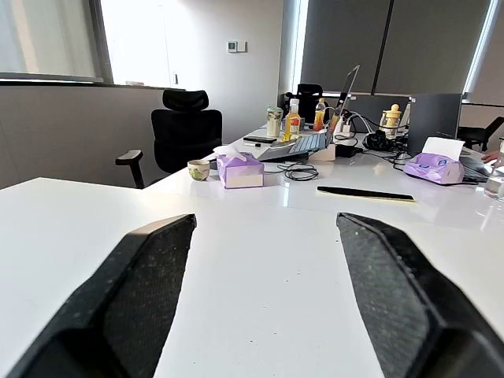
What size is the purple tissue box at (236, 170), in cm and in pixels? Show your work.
Real span: about 10.7 cm
Endpoints: (218, 171), (263, 169)
Span in pixels = sqrt((263 - 218)^2 + (171 - 169)^2) = 45 px
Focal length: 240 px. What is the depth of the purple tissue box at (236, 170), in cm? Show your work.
Distance from the camera = focal length * real span / span in pixels = 240 * 10.7 / 45 = 57.1 cm
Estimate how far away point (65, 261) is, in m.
0.300
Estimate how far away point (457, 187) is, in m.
0.647
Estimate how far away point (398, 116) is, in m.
1.145
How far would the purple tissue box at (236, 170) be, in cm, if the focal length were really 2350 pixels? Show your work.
Distance from the camera = focal length * real span / span in pixels = 2350 * 10.7 / 45 = 558.8 cm
